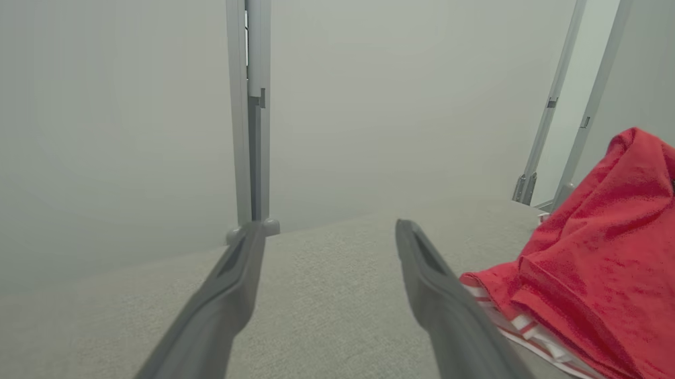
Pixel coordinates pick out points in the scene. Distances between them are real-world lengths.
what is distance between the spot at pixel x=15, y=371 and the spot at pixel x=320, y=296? 20.2 cm
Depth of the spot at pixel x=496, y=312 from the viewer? 26.0 cm
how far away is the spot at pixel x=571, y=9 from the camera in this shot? 96.9 cm
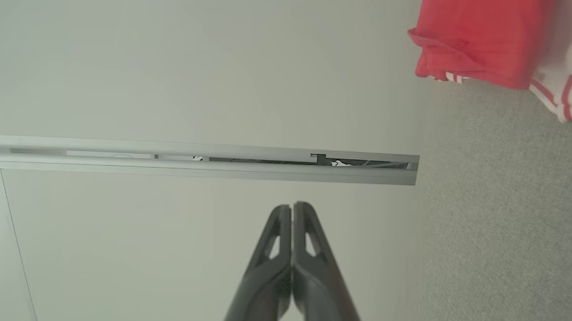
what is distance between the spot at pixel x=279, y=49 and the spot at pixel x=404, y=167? 37.3 cm
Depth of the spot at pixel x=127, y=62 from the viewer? 73.6 cm
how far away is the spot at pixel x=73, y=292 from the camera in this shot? 85.3 cm
